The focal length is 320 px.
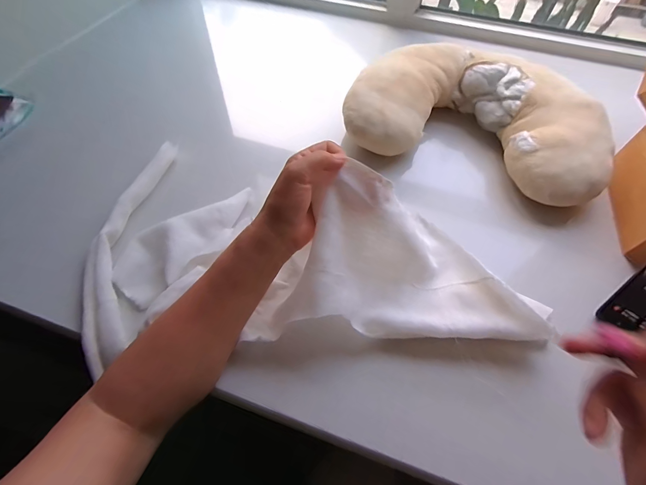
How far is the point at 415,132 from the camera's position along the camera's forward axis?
0.507 meters

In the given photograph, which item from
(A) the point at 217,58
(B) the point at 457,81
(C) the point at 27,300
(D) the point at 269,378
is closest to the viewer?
(D) the point at 269,378

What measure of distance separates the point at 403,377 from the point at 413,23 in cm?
84.0

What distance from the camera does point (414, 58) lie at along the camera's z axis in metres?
0.549

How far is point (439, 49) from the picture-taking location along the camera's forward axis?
56.8cm

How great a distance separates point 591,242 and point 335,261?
15.90 inches

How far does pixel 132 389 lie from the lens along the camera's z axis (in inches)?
11.06

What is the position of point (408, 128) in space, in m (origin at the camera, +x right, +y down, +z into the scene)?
(0.132, -0.176, 0.496)

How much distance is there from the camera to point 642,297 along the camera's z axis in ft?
1.217

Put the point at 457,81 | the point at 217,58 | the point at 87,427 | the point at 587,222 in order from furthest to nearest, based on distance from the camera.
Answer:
1. the point at 217,58
2. the point at 457,81
3. the point at 587,222
4. the point at 87,427

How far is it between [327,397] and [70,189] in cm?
74.6

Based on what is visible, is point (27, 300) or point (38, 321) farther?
point (27, 300)

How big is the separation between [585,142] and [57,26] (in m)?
1.113

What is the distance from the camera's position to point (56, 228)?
2.395 ft

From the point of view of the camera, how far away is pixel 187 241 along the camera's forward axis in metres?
0.406

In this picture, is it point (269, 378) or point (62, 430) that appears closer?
point (62, 430)

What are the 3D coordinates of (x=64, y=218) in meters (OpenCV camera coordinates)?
(-0.590, -0.054, 0.733)

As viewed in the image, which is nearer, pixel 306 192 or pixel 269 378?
pixel 306 192

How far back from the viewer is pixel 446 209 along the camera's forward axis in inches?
23.58

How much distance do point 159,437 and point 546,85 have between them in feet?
2.329

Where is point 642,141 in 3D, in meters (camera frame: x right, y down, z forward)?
(0.467, -0.148, 0.470)

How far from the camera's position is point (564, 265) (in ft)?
1.596

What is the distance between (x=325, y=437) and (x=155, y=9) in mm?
1143
